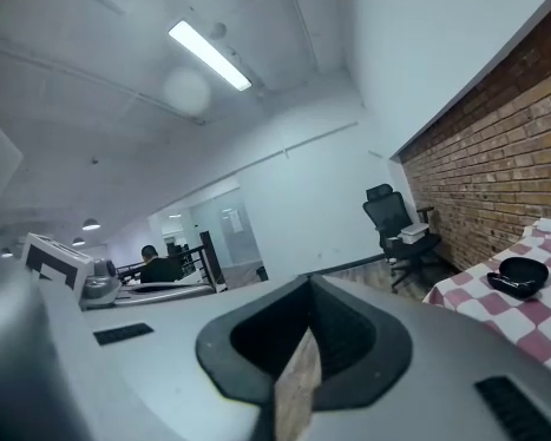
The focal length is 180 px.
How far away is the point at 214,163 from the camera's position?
11.073 ft

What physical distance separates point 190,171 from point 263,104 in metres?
2.07

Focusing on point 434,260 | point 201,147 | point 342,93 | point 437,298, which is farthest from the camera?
point 201,147

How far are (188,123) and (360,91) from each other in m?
3.48

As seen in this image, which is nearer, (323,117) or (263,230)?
(323,117)

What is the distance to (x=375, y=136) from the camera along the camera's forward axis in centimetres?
215.7

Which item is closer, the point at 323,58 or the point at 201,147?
the point at 323,58

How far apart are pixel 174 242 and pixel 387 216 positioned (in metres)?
4.64

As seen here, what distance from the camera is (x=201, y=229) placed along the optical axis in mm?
3972

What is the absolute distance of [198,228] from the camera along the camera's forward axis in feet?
13.11

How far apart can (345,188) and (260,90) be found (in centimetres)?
210.5

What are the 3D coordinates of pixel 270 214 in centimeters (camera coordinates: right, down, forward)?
(-8.2, -10.6, 303.2)

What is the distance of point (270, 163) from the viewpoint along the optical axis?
9.500 ft

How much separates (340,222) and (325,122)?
1600 millimetres

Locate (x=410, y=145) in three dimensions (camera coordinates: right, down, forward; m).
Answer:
(1.431, -0.779, 1.455)

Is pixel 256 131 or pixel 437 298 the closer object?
pixel 437 298

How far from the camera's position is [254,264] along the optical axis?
3.55 metres

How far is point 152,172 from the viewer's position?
4.23 metres

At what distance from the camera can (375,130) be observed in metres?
2.11

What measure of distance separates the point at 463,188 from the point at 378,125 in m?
1.54

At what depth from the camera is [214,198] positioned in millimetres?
3697

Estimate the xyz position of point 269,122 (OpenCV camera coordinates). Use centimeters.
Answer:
(-15.3, -167.2, 279.5)

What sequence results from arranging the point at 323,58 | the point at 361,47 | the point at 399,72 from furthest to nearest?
the point at 323,58, the point at 361,47, the point at 399,72
